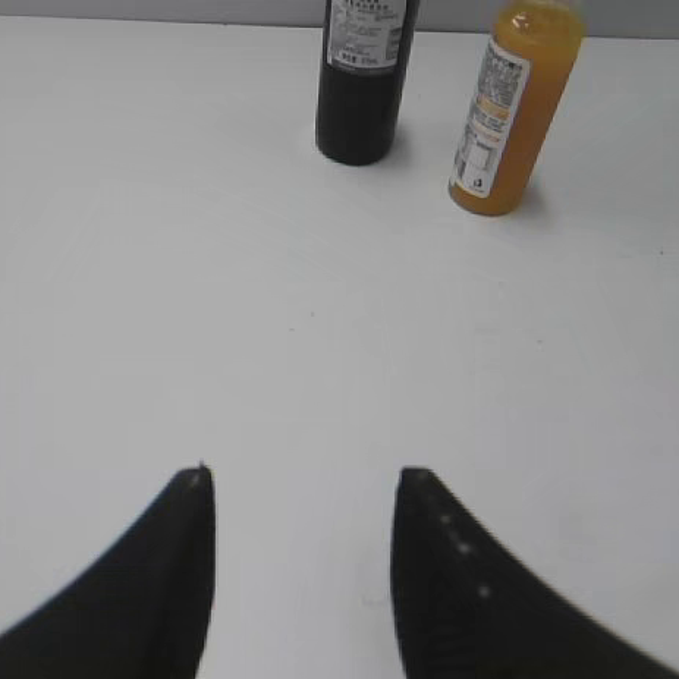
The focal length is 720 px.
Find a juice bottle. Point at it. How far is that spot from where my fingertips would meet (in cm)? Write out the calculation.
Where the fingertips would meet: at (304, 526), depth ≈ 12.0 cm
Juice bottle: at (537, 37), depth ≈ 41.7 cm
Forward = object depth - fingertip depth = 41.7 - 12.0 = 29.7 cm
Right of the fingertips ≈ 13.9 cm
Down from the fingertips ≈ -20.2 cm
Straight-line distance = √(forward² + right² + down²) = √(29.7² + 13.9² + (-20.2)²) = 38.5 cm
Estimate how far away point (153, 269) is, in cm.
46.7
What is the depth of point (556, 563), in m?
0.357
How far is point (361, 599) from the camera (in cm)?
34.0
